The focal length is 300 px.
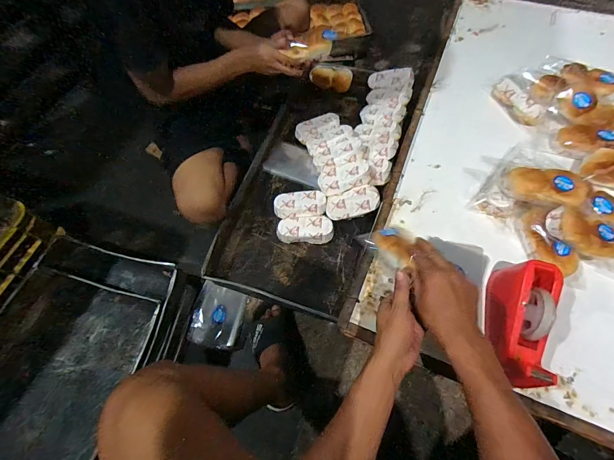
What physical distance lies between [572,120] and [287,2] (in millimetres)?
844

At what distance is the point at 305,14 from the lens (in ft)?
3.04

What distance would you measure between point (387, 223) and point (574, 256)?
0.34 meters

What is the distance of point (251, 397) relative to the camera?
53.9 centimetres

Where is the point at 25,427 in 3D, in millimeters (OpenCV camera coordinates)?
(-587, 412, 618)

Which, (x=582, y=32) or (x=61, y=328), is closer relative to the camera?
(x=61, y=328)

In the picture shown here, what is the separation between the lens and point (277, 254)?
2.526 ft

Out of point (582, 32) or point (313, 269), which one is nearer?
point (313, 269)

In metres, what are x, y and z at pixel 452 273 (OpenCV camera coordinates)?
(0.202, 0.061, 0.411)

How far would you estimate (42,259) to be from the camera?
71.6 centimetres

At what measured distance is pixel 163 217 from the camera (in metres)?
1.08

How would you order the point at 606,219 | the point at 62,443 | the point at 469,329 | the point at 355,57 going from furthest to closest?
the point at 355,57 > the point at 62,443 > the point at 606,219 > the point at 469,329

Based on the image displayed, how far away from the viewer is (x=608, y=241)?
20.73 inches

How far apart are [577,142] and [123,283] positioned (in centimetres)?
112.3

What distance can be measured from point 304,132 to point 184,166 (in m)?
0.37

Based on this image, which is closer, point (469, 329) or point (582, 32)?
point (469, 329)

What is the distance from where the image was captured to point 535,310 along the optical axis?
0.48m

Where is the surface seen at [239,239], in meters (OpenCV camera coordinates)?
(-0.180, 0.026, 0.788)

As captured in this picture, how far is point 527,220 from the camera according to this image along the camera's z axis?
1.973 ft

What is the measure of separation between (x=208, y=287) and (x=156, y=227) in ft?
1.26

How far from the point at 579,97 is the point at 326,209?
63.2 cm

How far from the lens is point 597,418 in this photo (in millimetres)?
490

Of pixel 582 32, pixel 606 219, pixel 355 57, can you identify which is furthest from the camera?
pixel 355 57
